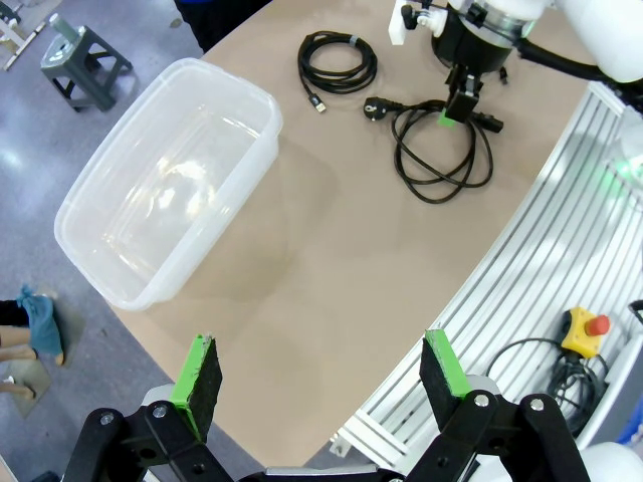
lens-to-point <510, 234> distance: 64 cm
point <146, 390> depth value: 135 cm
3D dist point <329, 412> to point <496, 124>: 50 cm
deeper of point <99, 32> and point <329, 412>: point <99, 32>
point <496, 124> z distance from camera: 51 cm
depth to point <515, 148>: 52 cm
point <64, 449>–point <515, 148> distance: 214 cm
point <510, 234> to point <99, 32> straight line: 258 cm
